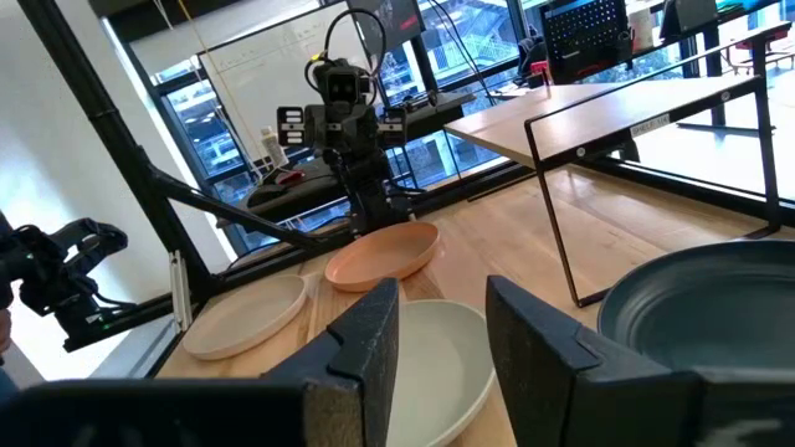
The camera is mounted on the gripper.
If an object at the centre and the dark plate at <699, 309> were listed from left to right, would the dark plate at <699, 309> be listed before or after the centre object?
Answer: After.
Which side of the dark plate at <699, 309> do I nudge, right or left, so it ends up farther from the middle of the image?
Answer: Left.
